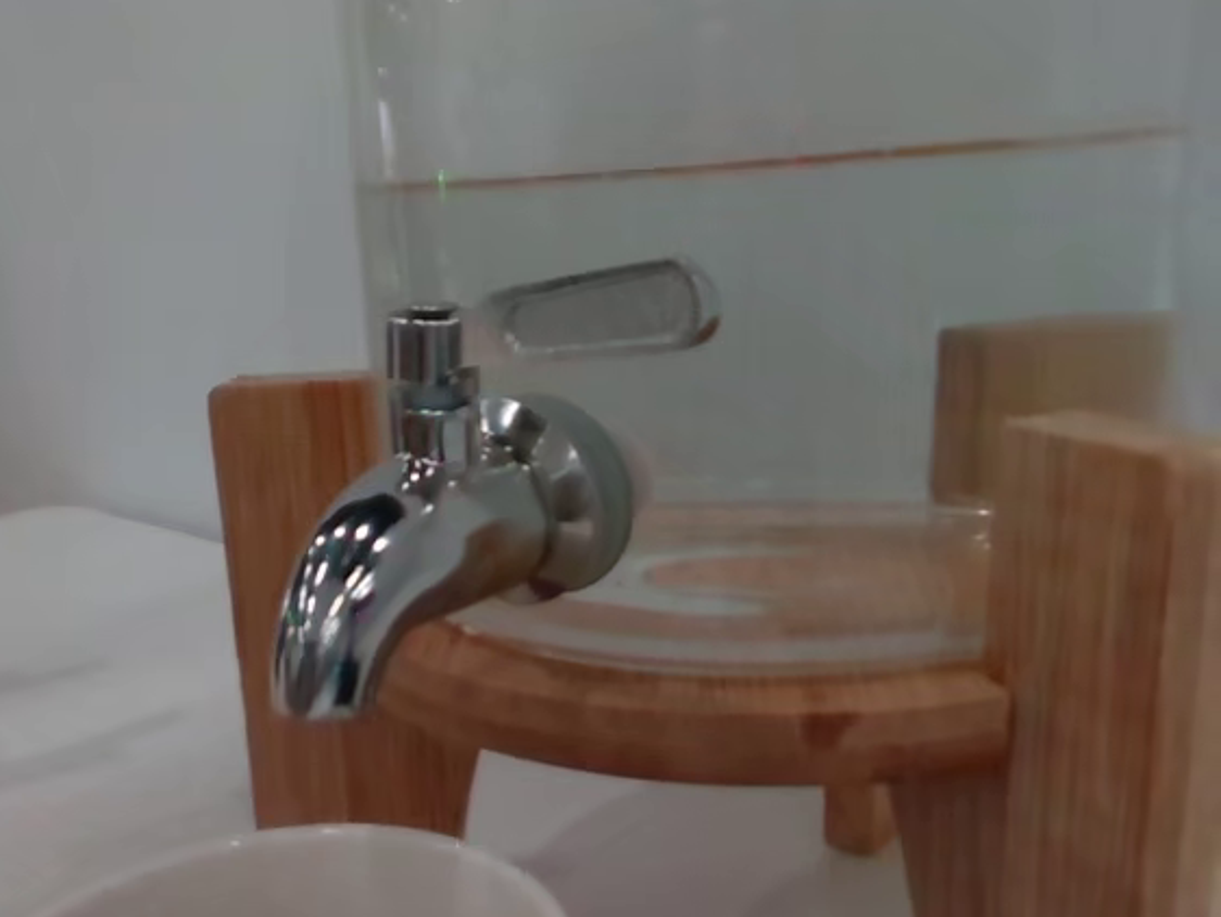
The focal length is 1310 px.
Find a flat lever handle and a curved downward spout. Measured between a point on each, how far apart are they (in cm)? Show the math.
Flat lever handle: pixel (602, 307), depth ≈ 16.1 cm
Curved downward spout: pixel (353, 607), depth ≈ 17.7 cm
Difference in the image plane ≈ 5.1 cm
Depth difference = 17.7 − 16.1 = 1.6 cm
Total distance = √(difference in the image plane² + depth difference²) = √(5.1² + 1.6²) = 5.3 cm
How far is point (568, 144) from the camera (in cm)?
19.7
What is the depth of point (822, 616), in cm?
20.7
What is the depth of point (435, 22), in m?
0.207
